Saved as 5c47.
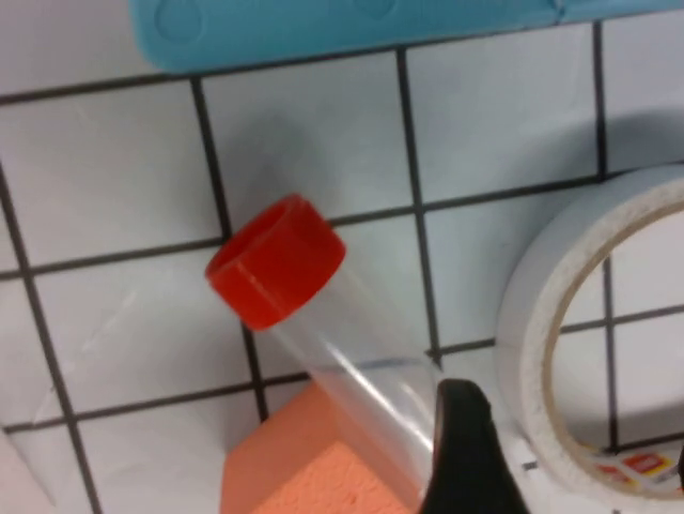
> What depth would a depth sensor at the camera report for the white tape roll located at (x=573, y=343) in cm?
Maybe 18.6 cm.
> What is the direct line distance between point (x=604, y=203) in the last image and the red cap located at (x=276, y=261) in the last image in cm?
The distance is about 8.1 cm.
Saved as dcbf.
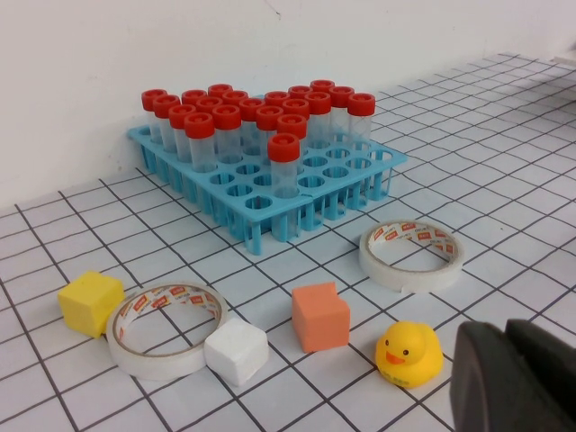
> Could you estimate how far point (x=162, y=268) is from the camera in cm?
That's 51.8 cm.
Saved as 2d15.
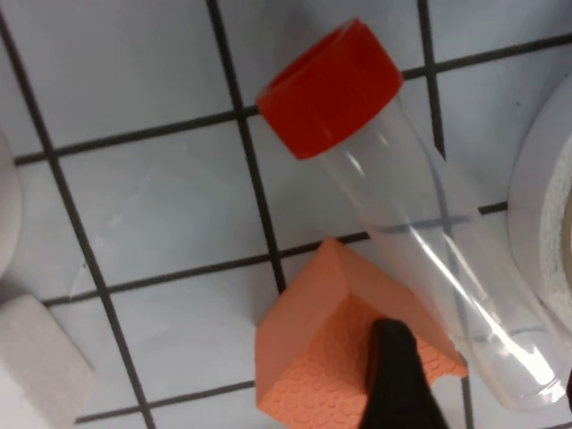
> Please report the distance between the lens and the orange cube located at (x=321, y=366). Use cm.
11.4 cm or so.
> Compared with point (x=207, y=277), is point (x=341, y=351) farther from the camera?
no
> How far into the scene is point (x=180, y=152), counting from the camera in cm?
Around 14.6 cm.
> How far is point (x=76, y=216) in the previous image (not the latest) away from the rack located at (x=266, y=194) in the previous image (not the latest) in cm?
It's about 22.7 cm.
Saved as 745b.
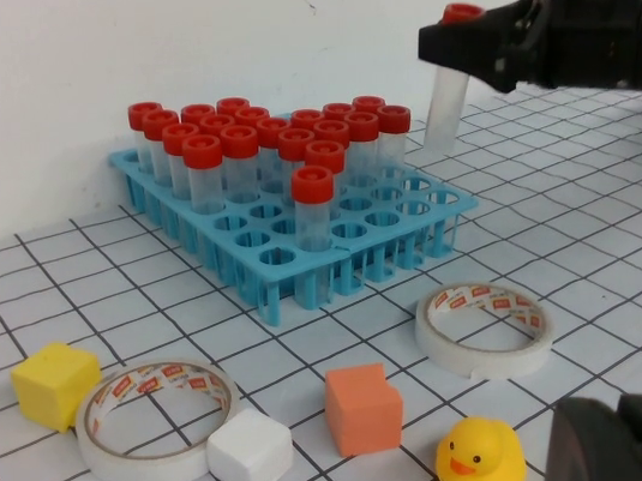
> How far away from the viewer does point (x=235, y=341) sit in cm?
Close to 51.5 cm.
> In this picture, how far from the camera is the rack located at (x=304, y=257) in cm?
It's 51.7 cm away.
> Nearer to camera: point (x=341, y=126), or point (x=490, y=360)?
That would be point (x=490, y=360).
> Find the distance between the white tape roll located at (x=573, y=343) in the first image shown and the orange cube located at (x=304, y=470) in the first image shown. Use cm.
8.9 cm
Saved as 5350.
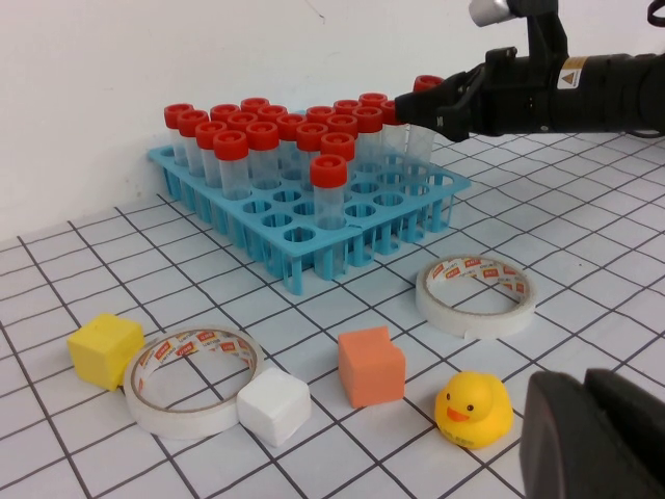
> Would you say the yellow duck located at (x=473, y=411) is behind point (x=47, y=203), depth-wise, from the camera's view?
no
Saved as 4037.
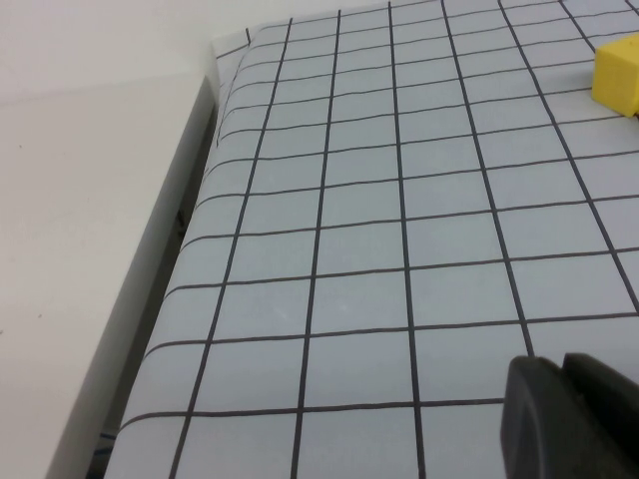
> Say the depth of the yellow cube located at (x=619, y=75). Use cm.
Depth: 36.9 cm.
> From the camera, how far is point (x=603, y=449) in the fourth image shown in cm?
9.3 cm, roughly.
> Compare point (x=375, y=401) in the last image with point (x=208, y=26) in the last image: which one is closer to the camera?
That's point (x=375, y=401) in the last image.
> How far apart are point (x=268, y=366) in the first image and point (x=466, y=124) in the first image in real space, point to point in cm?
About 8.3 cm apart.
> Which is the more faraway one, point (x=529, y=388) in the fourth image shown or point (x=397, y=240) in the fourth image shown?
Point (x=397, y=240) in the fourth image shown sits farther back.
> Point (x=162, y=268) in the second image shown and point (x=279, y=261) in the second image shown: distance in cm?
Approximately 11.1 cm.
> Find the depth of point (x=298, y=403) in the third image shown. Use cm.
Its depth is about 11.6 cm.
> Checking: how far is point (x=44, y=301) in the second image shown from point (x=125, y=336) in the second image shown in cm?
About 9.6 cm, straight-line.
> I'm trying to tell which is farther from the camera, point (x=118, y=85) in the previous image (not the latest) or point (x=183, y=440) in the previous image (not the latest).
My answer is point (x=118, y=85) in the previous image (not the latest).
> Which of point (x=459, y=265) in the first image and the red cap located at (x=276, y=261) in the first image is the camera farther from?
I'd go with point (x=459, y=265) in the first image.
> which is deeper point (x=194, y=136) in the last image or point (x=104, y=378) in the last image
Point (x=194, y=136) in the last image, I'd say.
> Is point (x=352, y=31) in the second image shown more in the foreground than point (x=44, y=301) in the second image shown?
no
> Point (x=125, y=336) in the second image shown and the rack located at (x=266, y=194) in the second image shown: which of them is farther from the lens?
That would be the rack located at (x=266, y=194) in the second image shown.
